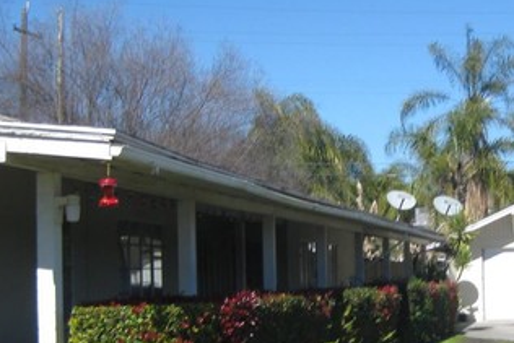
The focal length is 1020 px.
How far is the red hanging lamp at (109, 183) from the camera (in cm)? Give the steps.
Endpoints: (108, 163), (108, 208)
Physical size ≈ 34.9 cm
Apparent size = 208 − 163 = 45 px
Distance = focal length × physical size / apparent size = 1020 × 34.9 / 45 = 791.1 cm
